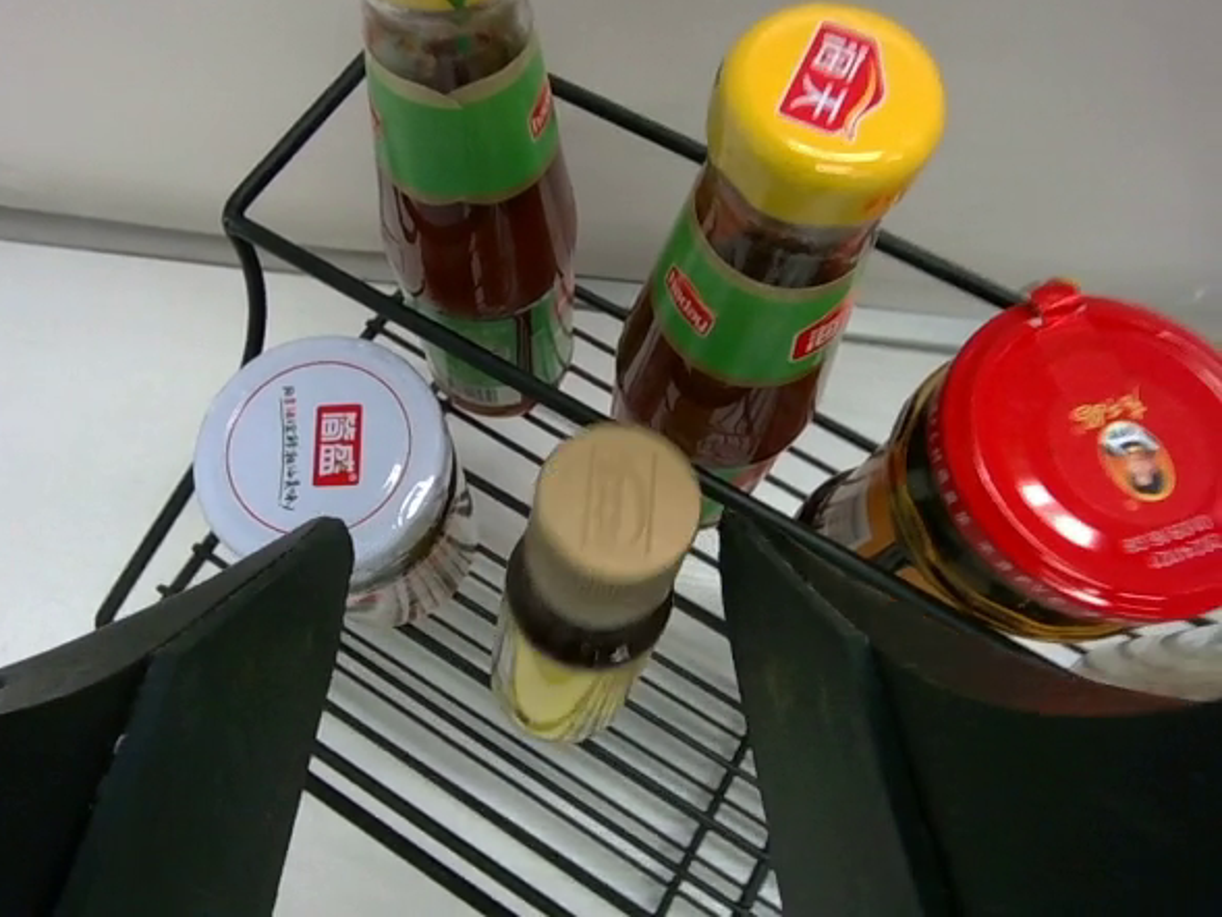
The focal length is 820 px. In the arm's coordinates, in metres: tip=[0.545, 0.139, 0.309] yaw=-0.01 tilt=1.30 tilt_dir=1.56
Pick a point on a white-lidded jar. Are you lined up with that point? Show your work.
White-lidded jar: pixel (324, 428)
Where the gripper would land if lowered vertically: (556, 696)
Error right in the image ≈ -0.052 m
Error up in the image ≈ 0.037 m
Image right, in the arm's axes = (cos(yaw), sin(yaw)) = (cos(-0.01), sin(-0.01)) = (1.000, -0.010)
Image up, in the arm's axes = (-sin(yaw), cos(yaw)) = (0.010, 1.000)
Move = error right × image right + error up × image up = -0.052 × (1.000, -0.010) + 0.037 × (0.010, 1.000) = (-0.052, 0.038) m
New position = tip + move = (0.545, 0.139) + (-0.052, 0.038) = (0.493, 0.177) m
Distance to move = √((-0.052)² + 0.038²) = 0.064 m
Lined up (within 0.02 m)? 0.064 ≥ 0.02, so no
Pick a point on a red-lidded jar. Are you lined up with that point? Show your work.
Red-lidded jar: pixel (1040, 490)
Where the gripper would land if lowered vertically: (556, 696)
Error right in the image ≈ 0.093 m
Error up in the image ≈ 0.006 m
Image right, in the arm's axes = (cos(yaw), sin(yaw)) = (cos(-0.01), sin(-0.01)) = (1.000, -0.010)
Image up, in the arm's axes = (-sin(yaw), cos(yaw)) = (0.010, 1.000)
Move = error right × image right + error up × image up = 0.093 × (1.000, -0.010) + 0.006 × (0.010, 1.000) = (0.093, 0.005) m
New position = tip + move = (0.545, 0.139) + (0.093, 0.005) = (0.638, 0.144) m
Distance to move = √(0.093² + 0.005²) = 0.093 m
Lined up (within 0.02 m)? 0.093 ≥ 0.02, so no
